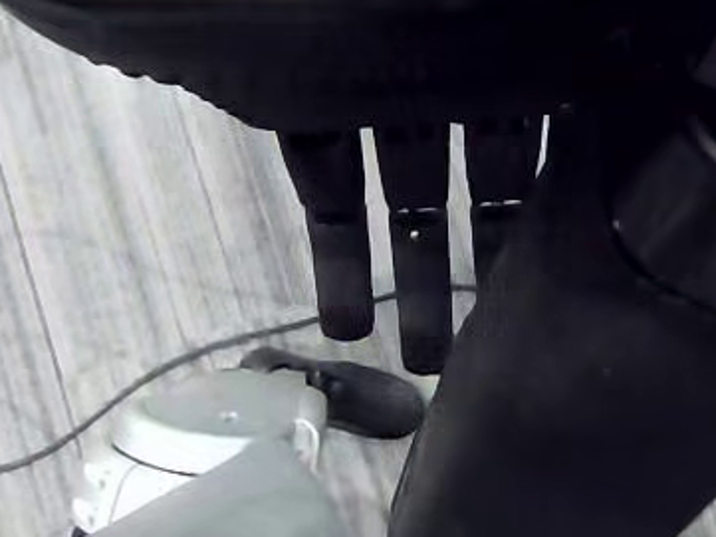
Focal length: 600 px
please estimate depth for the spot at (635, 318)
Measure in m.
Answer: 0.058 m
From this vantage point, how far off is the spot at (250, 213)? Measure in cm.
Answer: 70.5 cm
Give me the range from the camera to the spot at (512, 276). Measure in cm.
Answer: 7.3 cm
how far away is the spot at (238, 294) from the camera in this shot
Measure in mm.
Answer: 698 mm
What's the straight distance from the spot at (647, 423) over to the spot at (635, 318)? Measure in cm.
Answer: 1.5 cm
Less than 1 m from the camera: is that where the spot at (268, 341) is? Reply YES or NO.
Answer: YES
